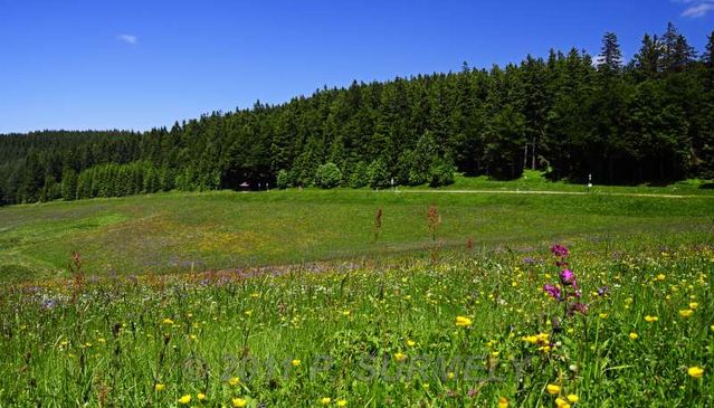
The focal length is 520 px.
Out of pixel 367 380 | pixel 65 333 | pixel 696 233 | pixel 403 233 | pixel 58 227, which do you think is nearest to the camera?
pixel 367 380

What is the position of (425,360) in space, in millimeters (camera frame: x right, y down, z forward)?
(597, 1371, 4535)

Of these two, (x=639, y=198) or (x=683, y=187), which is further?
(x=683, y=187)

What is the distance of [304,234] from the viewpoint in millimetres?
46531

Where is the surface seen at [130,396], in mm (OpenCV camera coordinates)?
(-1806, 1530, 4121)

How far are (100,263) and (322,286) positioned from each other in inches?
1228

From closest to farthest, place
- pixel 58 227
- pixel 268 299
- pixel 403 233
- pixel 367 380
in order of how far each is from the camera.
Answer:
1. pixel 367 380
2. pixel 268 299
3. pixel 403 233
4. pixel 58 227

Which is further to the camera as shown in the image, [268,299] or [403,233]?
[403,233]

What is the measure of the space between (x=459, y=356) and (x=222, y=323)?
13.4ft

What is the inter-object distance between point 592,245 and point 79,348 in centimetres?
1951

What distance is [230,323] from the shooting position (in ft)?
24.5

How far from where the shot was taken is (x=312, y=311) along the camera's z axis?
745 centimetres

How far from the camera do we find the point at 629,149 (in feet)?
235

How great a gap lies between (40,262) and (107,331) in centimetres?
3547

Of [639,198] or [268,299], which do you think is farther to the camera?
[639,198]

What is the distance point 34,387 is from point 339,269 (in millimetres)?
12813

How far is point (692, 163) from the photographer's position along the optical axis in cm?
7494

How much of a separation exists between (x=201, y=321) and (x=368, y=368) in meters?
4.65

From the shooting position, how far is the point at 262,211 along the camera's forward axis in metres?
61.8

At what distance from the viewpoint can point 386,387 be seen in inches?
159

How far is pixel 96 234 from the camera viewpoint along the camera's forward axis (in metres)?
51.4

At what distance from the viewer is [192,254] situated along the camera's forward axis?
39375 millimetres

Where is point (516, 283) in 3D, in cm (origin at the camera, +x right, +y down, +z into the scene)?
(268, 133, 867)
